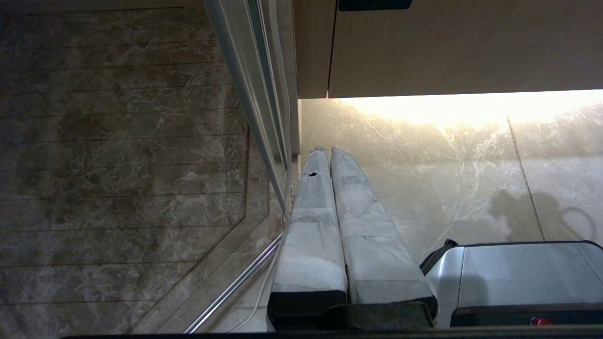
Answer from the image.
How far would I have to move to get from the spot at <127, 221> to the spot at <62, 246> in a straight line in cm?
16.5 centimeters.
How far would I have to move to get from the spot at <467, 165> to the spot at <168, 270> in a straight line in cm?
80.8 centimeters.
How far would I have to move to get from the spot at <64, 169> to the spot at <546, 39> in a straight line in cm?
112.7 centimeters.
Say which is more distant from the camera: the spot at <127, 221> or the spot at <546, 39>.
The spot at <127, 221>.
camera to the spot at <168, 270> distance pls
Answer in cm.
71.4 centimeters.
Estimate how far from the lens the spot at <467, 165> is. Answer in cm.
82.3 centimeters.
Camera-to-spot at <75, 314> range in cm?
69.4 centimeters.
